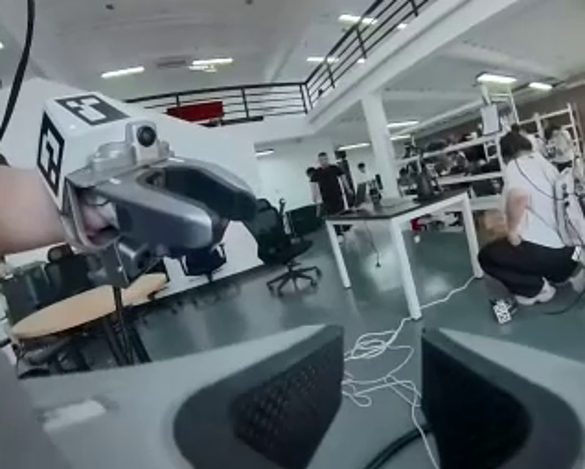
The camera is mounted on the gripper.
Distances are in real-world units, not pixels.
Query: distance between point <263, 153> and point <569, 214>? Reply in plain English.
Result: Around 624 cm, point to point.
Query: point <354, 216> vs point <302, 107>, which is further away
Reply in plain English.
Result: The farther one is point <302, 107>.
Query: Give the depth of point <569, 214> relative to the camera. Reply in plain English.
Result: I'd estimate 94 cm.
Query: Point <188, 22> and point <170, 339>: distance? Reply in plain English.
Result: 664 cm or so.
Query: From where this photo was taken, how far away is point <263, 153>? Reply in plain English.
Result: Maybe 653 cm.
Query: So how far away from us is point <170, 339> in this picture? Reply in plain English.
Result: About 275 cm from the camera.
